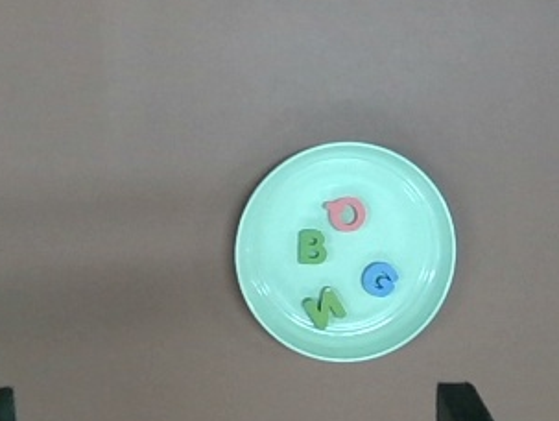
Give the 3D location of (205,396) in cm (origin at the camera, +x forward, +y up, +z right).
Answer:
(67.9, -17.0, -6.8)

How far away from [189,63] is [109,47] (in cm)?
7.2

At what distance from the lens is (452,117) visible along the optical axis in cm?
65.4

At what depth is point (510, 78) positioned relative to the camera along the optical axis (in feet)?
2.138

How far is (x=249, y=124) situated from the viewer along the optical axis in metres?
0.644

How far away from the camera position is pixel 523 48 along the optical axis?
2.126 ft

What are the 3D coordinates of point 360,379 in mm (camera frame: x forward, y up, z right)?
(685, -156, 76)

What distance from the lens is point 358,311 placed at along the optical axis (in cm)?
67.0

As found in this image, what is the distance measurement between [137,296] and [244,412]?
0.147 m

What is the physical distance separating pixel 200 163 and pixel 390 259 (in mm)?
195

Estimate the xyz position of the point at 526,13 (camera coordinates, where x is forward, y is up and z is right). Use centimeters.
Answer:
(64.4, 18.1, 22.8)

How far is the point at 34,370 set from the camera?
666 mm

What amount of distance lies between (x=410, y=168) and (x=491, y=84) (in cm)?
11.2

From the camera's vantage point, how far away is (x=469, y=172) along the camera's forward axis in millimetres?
662

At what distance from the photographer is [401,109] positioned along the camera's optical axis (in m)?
0.650

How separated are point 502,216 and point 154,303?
33.2 cm

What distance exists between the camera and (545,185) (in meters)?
0.668

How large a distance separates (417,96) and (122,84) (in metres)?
0.268

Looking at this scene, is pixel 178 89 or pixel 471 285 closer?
pixel 178 89

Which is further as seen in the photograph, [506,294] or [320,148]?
[506,294]
